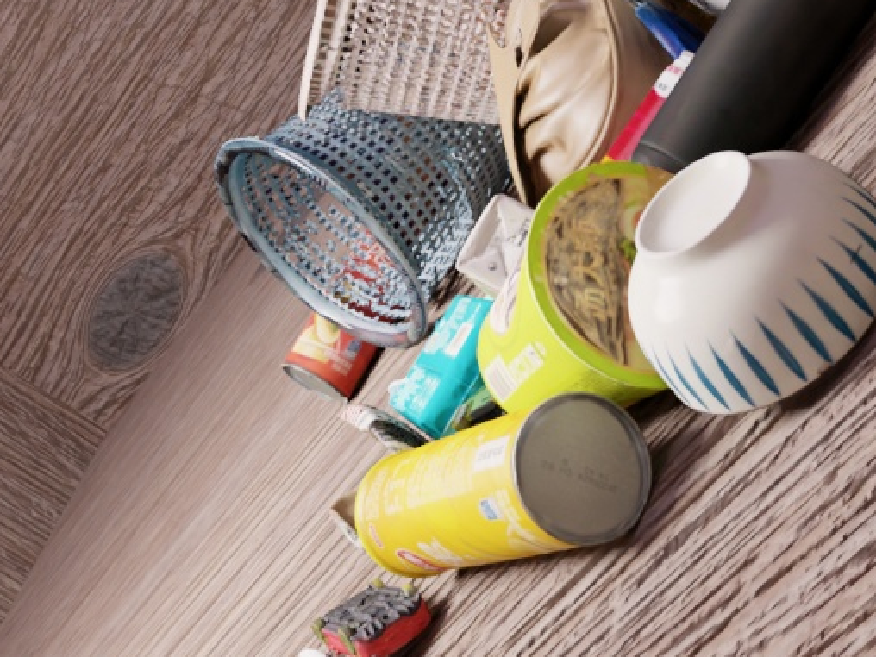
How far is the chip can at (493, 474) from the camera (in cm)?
78.8
